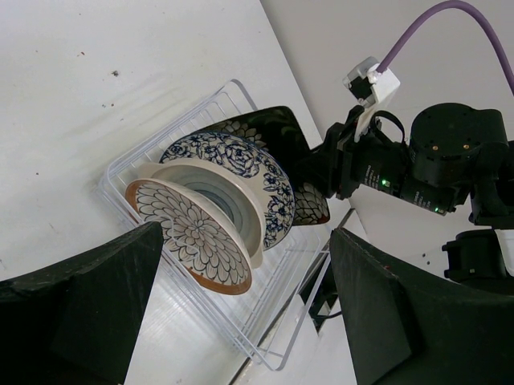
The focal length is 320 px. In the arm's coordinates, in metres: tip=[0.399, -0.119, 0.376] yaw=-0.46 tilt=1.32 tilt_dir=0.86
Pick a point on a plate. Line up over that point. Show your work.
Plate: at (202, 238)
Spot straight below the gripper: (51, 274)
Error right in the image ≈ 0.153 m
Error up in the image ≈ 0.054 m
Image right, in the arm's axes = (cos(yaw), sin(yaw)) = (cos(-0.46), sin(-0.46)) = (0.896, -0.444)
Image up, in the arm's axes = (-sin(yaw), cos(yaw)) = (0.444, 0.896)
Move = error right * image right + error up * image up = 0.153 * (0.896, -0.444) + 0.054 * (0.444, 0.896) = (0.161, -0.020) m
Goal = tip + move = (0.399, -0.119) + (0.161, -0.020) = (0.560, -0.139) m
Length of the move = sqrt(0.161^2 + (-0.020)^2) = 0.162 m
Already lined up (within 0.02 m)? 0.162 >= 0.02, so no
